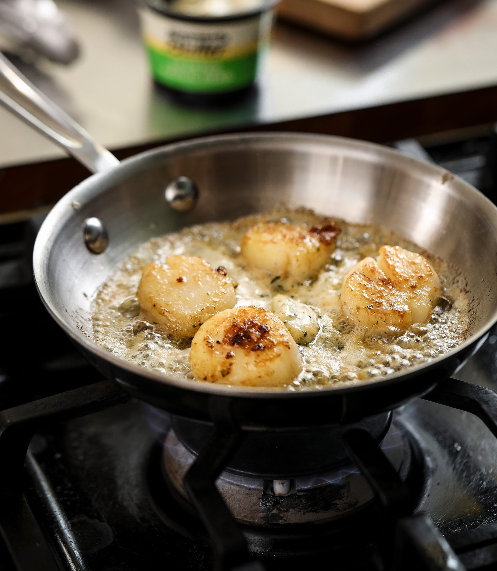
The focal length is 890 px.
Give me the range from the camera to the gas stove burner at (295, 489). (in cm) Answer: Close to 35.7 cm.
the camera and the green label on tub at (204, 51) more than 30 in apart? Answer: no
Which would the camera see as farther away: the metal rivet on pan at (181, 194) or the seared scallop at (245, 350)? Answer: The metal rivet on pan, it's more distant.
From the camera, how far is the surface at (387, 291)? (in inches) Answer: Depth: 14.5 in.
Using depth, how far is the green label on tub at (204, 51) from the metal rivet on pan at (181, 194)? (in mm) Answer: Roughly 112 mm in a straight line.
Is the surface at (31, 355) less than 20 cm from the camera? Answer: no
